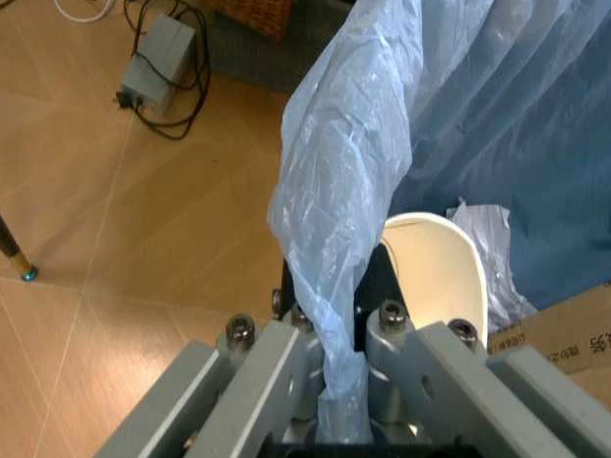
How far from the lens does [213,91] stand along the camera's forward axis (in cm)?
105.4

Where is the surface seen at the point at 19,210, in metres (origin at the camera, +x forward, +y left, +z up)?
(0.821, 0.741, 0.035)

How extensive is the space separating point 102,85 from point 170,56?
8.56 inches

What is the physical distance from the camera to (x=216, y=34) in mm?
999

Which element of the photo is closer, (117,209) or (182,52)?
(117,209)

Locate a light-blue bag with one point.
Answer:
(385,112)

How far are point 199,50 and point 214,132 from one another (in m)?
0.24

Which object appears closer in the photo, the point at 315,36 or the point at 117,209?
the point at 117,209

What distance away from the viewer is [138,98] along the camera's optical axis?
0.96m

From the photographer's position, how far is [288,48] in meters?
1.03

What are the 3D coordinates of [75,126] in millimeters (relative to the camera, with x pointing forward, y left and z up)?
(921, 666, 223)

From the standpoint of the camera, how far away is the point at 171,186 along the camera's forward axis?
928 mm

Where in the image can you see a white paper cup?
(436, 270)

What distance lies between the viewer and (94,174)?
89.1 cm

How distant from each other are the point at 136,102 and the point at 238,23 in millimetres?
362

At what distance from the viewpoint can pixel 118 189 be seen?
0.89 m

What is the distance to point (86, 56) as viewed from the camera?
99.6 cm

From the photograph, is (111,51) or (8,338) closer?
(8,338)

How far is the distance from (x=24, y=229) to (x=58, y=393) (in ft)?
1.09
